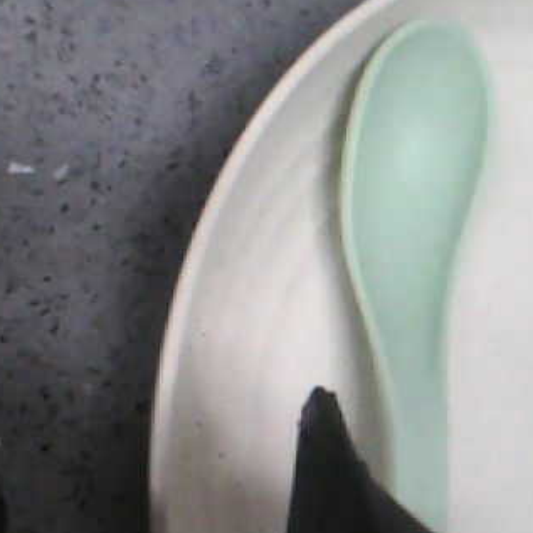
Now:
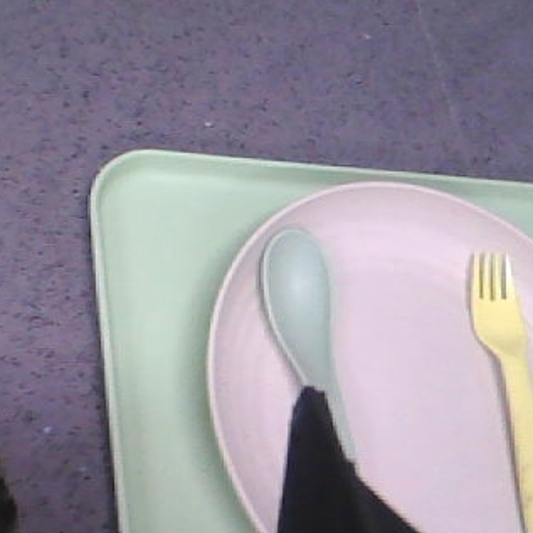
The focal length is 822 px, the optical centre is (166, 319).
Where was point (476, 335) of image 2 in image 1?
out of view
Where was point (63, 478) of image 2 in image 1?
out of view
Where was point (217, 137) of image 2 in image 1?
out of view
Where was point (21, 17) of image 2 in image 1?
out of view
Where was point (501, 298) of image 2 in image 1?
out of view
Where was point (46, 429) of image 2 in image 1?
out of view
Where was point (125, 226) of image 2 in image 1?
out of view
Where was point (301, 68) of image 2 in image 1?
out of view
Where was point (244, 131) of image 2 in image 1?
out of view
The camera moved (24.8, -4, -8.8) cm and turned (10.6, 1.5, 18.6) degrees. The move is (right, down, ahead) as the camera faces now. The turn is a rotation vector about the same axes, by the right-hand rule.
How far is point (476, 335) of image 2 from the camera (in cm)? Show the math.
Same point in image 1: out of view, so can't triangulate
Depth: about 41.8 cm
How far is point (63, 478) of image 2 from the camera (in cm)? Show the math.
Same point in image 1: out of view, so can't triangulate
Depth: about 33.1 cm
